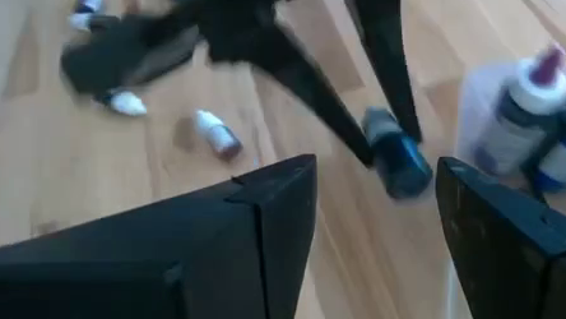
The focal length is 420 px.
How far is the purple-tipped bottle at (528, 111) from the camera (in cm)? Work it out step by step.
Physical span ≈ 3.7 cm
Endpoints: (499, 98), (557, 125)
Span in pixels = √((557 − 499)² + (125 − 98)²) = 64 px
Distance = focal length × physical span ÷ span in pixels = 420 × 3.7 ÷ 64 = 24.3 cm
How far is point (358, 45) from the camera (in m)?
0.371
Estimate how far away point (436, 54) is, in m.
0.363
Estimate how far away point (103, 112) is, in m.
0.341
